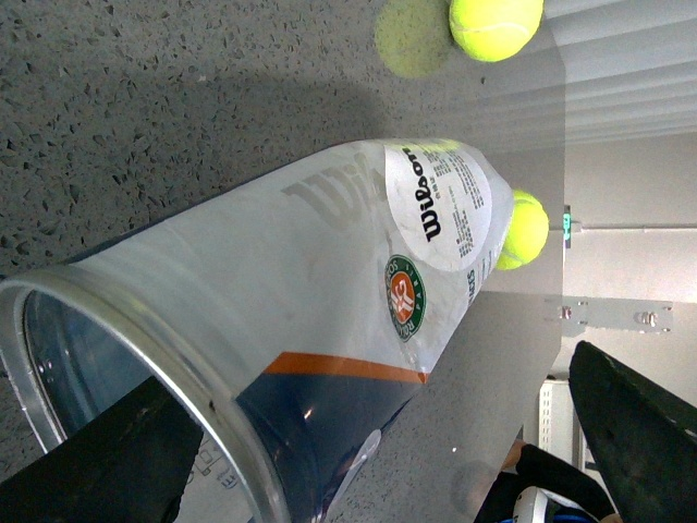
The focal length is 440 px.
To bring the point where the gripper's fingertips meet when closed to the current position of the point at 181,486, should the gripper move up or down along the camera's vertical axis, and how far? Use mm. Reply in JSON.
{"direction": "down", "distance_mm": 22}

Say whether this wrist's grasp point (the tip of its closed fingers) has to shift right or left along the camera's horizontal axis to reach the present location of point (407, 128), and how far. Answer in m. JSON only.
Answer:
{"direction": "right", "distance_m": 0.030}

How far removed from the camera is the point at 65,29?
0.348 feet

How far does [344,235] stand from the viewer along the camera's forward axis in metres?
0.116

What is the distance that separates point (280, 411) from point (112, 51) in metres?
0.105

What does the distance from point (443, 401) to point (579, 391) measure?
0.897 ft

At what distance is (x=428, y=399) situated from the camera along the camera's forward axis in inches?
12.95

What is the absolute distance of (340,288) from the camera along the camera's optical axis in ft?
0.345

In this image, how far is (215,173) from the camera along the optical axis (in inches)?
5.76

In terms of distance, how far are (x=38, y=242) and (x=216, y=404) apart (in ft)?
0.221

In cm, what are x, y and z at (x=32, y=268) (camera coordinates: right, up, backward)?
(-7.4, 0.0, -10.0)

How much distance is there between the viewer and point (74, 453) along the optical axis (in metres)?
0.065

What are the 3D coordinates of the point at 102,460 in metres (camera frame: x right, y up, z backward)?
(-0.037, -0.029, -0.064)

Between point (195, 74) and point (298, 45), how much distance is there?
0.205 feet

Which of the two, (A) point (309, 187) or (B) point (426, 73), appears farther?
(B) point (426, 73)

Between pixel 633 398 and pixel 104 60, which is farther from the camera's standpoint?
pixel 104 60

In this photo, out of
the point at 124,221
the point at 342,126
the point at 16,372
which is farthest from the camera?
the point at 342,126

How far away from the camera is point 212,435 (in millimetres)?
68

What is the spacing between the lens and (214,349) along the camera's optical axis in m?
0.073

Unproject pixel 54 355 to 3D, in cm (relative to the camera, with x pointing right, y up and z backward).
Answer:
(-6.9, -2.1, -10.2)

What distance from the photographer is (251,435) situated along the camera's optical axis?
0.072m

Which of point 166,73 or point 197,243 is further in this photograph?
point 166,73

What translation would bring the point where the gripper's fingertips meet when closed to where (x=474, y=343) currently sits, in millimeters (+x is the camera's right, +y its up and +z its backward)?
(116, -54, -329)

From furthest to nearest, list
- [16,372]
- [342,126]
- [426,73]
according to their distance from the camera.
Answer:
[426,73], [342,126], [16,372]

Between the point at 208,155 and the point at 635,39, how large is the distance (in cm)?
96.1

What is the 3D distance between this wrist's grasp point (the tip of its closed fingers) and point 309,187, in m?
0.049

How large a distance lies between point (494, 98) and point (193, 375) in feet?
1.592
